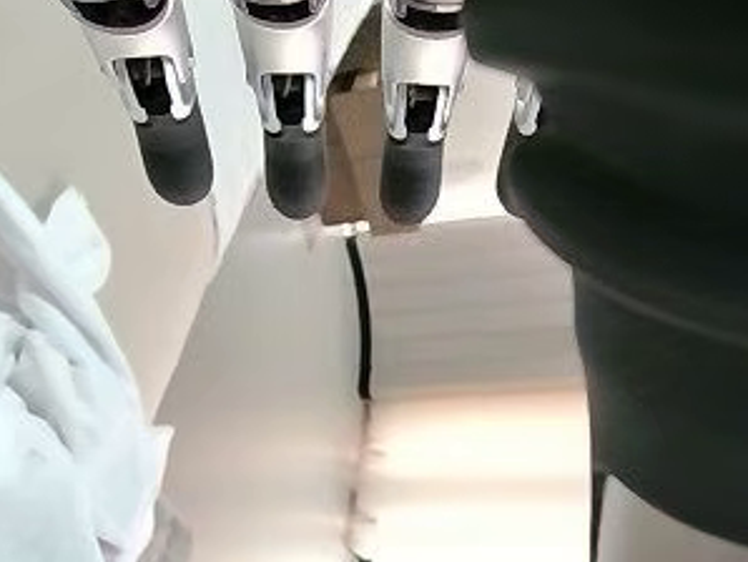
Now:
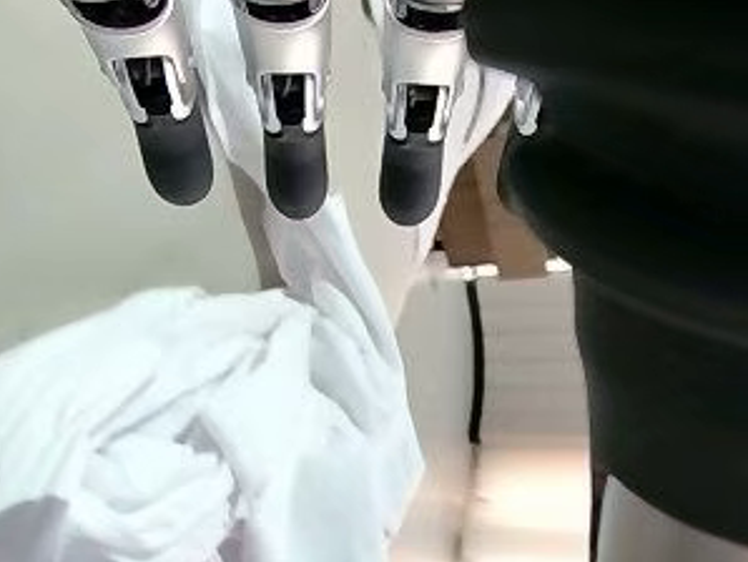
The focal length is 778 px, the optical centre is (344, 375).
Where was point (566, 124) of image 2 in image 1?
on the gripper
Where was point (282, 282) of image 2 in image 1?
out of view
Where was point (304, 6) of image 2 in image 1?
on the gripper
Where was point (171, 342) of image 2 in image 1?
out of view
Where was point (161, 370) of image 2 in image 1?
out of view
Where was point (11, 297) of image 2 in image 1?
out of view
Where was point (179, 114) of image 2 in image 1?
on the gripper
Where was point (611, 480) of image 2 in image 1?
on the gripper
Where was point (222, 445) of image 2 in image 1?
out of view
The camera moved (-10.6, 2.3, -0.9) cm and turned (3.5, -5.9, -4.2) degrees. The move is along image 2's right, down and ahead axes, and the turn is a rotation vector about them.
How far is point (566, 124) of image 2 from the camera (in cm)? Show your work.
In image 1: it moves with the camera, so can't triangulate
Depth ≈ 6.0 cm
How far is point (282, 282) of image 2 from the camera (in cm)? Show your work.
In image 1: out of view, so can't triangulate
Depth ≈ 44.2 cm
